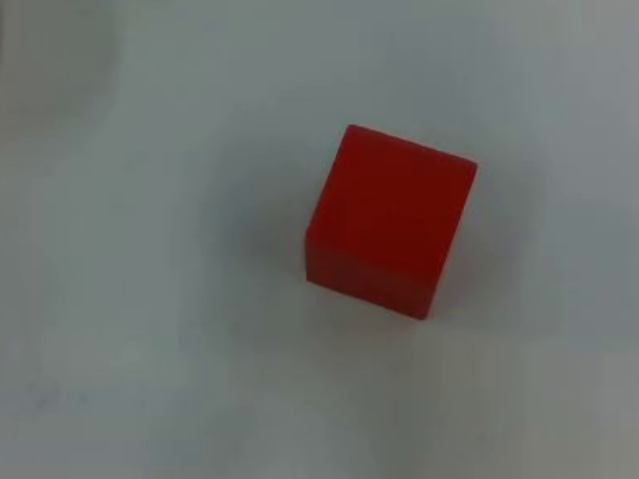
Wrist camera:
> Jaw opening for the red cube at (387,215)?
4.7 cm
